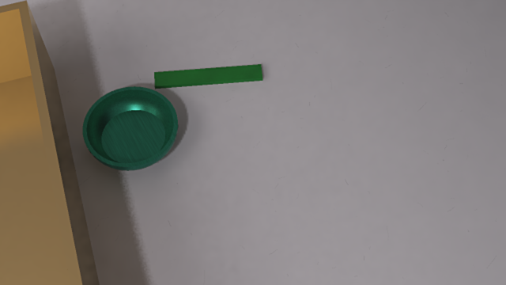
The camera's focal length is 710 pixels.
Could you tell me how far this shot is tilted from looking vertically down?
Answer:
Roughly 31°
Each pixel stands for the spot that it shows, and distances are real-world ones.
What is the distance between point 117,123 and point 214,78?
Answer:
Roughly 114 mm
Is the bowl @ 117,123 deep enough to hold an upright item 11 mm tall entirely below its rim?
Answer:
Yes
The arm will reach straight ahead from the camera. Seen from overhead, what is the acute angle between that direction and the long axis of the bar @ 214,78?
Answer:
Roughly 85°
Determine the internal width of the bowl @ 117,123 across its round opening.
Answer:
Roughly 86 mm
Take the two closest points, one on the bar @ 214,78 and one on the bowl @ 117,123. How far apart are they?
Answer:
Roughly 24 mm
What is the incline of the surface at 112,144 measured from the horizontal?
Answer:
Roughly 0°
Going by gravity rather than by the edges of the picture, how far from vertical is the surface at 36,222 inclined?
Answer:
Roughly 90°
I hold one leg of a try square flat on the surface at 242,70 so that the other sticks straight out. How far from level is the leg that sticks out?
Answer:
Roughly 90°
